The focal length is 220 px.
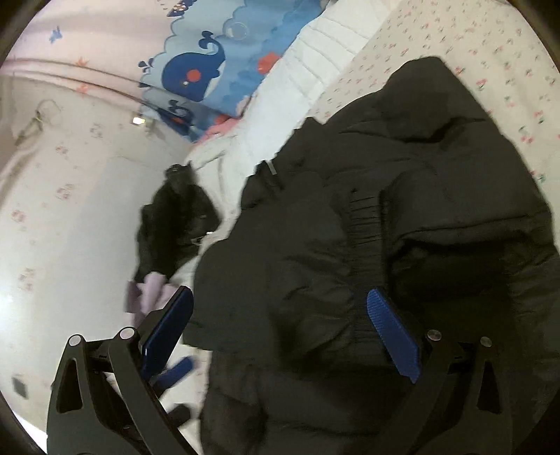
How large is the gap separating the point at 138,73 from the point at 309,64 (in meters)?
0.68

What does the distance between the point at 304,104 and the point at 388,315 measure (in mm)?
459

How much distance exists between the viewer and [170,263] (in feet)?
2.25

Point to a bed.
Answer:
[496, 70]

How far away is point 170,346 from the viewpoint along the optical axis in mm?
72

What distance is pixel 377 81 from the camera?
0.23 metres

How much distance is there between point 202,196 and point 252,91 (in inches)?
17.00

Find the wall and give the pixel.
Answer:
(63, 168)

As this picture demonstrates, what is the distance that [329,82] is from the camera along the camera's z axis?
1.180ft

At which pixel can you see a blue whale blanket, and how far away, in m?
(209, 70), 0.609 m

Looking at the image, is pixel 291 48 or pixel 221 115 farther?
pixel 221 115

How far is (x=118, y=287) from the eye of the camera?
2.421 feet

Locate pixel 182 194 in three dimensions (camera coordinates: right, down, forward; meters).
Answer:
(-0.329, -0.114, 0.685)

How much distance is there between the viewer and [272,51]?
1.842 feet

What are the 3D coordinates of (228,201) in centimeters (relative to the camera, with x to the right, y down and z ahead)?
(-15.6, -8.4, 65.6)

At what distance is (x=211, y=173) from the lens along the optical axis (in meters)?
0.73

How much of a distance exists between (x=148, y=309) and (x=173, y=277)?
0.566ft

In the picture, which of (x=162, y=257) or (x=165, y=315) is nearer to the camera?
(x=165, y=315)

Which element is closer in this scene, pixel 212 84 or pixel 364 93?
pixel 364 93

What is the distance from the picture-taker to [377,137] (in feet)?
0.65
